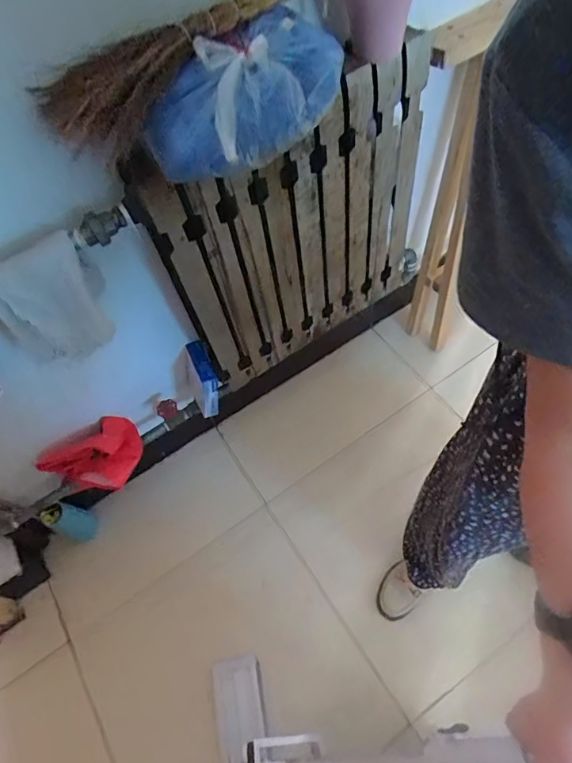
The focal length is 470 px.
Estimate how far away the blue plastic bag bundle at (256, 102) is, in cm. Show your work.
Opposite edges: (144, 135), (343, 57)
Physical span ≈ 28.8 cm
Apparent span = sqrt((343 - 144)^2 + (135 - 57)^2) = 214 px
Distance from the camera = focal length * physical span / apparent span = 470 * 28.8 / 214 = 63.3 cm
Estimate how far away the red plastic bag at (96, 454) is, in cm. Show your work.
Opposite edges: (38, 456), (142, 456)
Physical span ≈ 24.1 cm
Apparent span = 142 - 38 = 104 px
Distance from the camera = focal length * physical span / apparent span = 470 * 24.1 / 104 = 108.9 cm
